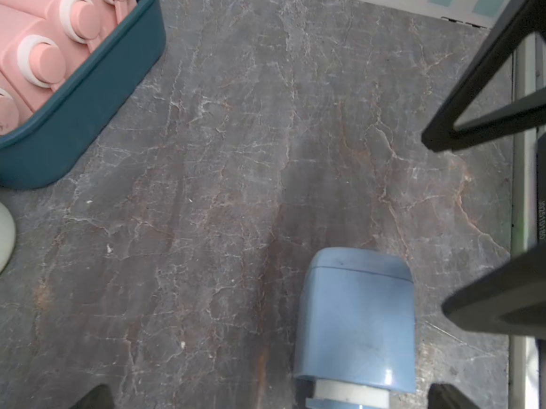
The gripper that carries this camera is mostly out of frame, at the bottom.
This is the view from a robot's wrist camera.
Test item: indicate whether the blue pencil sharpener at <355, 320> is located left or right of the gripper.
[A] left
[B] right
B
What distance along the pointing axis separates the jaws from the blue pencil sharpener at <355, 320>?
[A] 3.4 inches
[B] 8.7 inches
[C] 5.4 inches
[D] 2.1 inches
D
